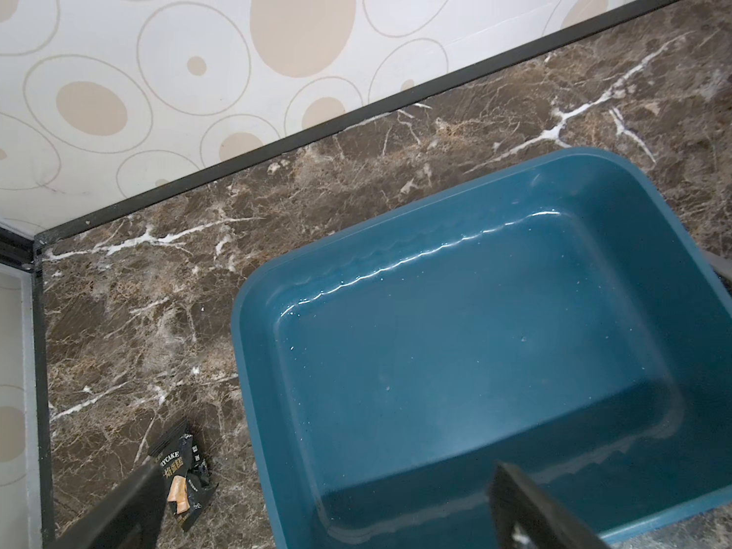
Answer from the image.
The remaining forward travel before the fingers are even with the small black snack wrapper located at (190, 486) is 5.0 inches.
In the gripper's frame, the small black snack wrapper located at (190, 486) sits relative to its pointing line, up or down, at 7.4 inches down.
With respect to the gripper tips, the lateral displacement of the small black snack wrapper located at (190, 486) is 4.8 inches left.
